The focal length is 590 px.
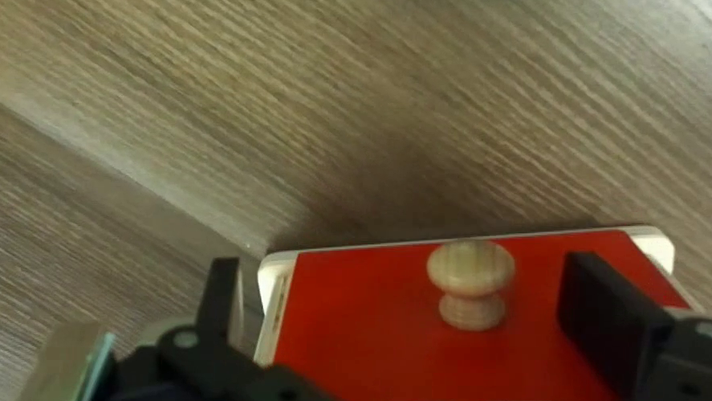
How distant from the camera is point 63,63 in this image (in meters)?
0.207

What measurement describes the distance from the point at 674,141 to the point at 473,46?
0.076m

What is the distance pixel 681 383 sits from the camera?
0.098 metres

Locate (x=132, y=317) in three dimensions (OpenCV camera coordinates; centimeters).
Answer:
(-9.9, 5.2, 25.2)

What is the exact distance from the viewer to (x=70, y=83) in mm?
210

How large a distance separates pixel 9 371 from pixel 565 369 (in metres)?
0.254

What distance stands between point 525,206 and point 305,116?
8.7 centimetres

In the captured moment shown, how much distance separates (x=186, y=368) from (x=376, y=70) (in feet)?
0.428

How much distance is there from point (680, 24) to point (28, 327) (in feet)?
0.929

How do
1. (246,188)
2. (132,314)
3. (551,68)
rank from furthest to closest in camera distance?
1. (132,314)
2. (246,188)
3. (551,68)

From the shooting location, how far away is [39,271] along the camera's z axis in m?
0.245

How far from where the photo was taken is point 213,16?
0.198m

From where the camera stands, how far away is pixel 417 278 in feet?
0.656

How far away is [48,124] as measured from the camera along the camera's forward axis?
217 millimetres

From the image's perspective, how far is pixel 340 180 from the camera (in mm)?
220

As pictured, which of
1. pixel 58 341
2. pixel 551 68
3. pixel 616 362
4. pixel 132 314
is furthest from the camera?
pixel 132 314

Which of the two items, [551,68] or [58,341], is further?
[551,68]

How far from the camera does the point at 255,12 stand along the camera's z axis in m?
0.197

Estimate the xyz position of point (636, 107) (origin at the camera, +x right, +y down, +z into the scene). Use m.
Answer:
(0.093, -0.031, 0.206)

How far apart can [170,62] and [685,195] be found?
188mm

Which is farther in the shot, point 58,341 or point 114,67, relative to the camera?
point 114,67

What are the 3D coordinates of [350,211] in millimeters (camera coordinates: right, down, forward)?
(-2, 4, 225)

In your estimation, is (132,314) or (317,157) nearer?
(317,157)
